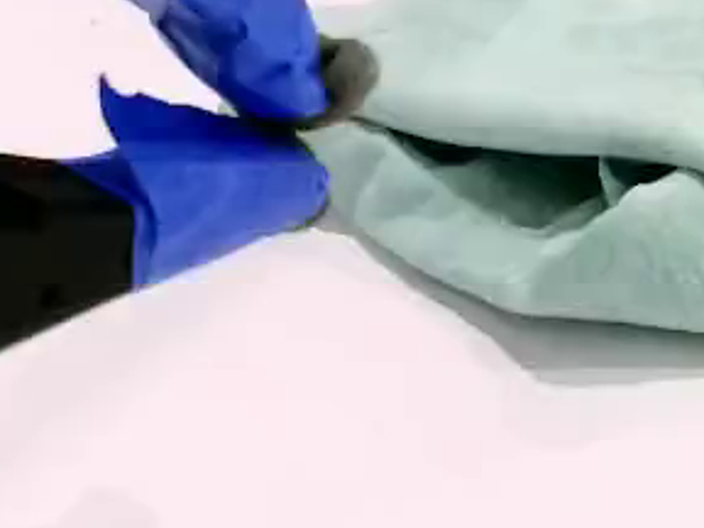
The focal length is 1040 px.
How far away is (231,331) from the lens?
190mm

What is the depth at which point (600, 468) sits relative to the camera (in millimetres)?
138

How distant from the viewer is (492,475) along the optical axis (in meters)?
0.142

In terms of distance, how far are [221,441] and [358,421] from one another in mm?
21

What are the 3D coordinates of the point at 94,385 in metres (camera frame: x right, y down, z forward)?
(-0.044, 0.022, 0.188)

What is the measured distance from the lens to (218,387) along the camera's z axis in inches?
6.94

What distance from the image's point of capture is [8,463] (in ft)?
0.573

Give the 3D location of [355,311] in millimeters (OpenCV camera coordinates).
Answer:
(1, 9, 186)

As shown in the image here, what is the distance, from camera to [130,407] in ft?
0.585

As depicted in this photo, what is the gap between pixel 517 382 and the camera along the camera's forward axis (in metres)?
0.158

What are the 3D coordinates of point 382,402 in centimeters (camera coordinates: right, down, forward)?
(0.5, 2.3, 16.2)

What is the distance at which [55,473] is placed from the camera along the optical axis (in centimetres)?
16.9

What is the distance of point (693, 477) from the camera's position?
132 mm
